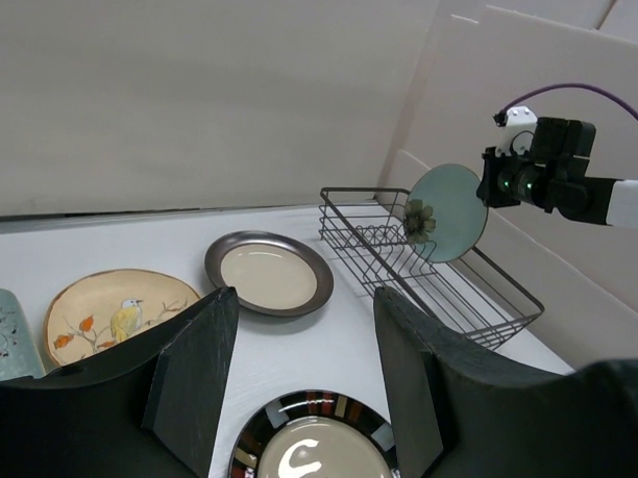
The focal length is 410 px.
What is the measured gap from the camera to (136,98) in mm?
663

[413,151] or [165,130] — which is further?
[413,151]

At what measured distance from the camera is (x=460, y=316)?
0.80 metres

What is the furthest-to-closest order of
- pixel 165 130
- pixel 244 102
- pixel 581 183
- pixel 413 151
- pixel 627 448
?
pixel 413 151
pixel 244 102
pixel 165 130
pixel 581 183
pixel 627 448

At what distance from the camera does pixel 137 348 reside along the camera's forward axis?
3.47 inches

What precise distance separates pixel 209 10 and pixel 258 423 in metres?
0.61

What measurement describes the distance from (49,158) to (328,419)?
57.8 cm

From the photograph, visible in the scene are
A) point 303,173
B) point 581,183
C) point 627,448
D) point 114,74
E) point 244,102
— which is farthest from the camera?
point 303,173

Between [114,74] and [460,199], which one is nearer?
[114,74]

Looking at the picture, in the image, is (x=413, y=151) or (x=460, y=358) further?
(x=413, y=151)

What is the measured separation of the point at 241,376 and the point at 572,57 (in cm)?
79.3

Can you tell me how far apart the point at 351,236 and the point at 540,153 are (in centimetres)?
44.8

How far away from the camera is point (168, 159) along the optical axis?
75.6cm

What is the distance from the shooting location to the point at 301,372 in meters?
0.57

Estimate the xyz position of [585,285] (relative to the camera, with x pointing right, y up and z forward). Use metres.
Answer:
(0.512, -0.090, 0.773)

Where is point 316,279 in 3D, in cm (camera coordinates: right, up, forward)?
(-0.5, -7.3, 72.5)

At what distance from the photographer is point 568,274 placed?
79.5 centimetres

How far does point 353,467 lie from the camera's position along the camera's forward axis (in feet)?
1.52

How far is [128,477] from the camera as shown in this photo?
71mm

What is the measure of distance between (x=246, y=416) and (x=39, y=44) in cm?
56.3

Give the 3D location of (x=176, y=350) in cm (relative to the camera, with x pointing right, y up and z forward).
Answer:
(-3.1, -2.5, 8.9)

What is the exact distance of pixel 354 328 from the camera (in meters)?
0.68

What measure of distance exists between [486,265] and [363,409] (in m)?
0.56
